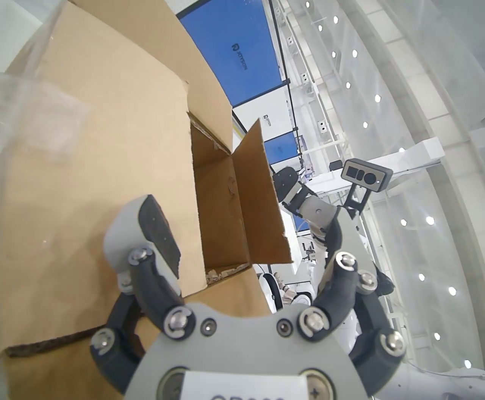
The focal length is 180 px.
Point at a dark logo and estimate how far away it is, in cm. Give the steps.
Position in the image: (235, 46)
Endpoints: (234, 44), (244, 70)
Size in the image = sqrt((244 - 234)**2 + (70 - 44)**2) = 28 px
True size ~ 33.7 cm
Depth = focal length * true size / size in the image = 180 * 33.7 / 28 = 216.6 cm
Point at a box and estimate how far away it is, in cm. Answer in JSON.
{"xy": [107, 88], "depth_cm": 13.4}
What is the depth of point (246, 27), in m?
1.949
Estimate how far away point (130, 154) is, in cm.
14.3
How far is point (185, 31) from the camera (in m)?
0.251
